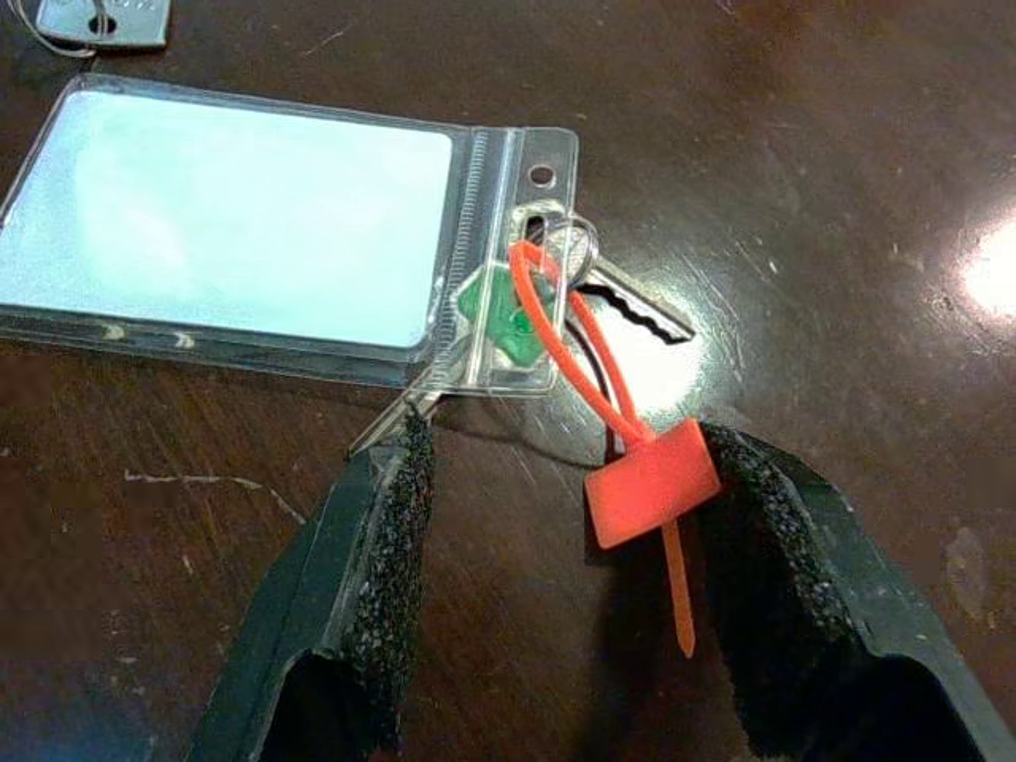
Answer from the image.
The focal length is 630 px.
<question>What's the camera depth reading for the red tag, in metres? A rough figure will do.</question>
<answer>0.10</answer>
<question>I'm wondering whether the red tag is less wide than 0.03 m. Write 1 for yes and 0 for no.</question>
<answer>1</answer>
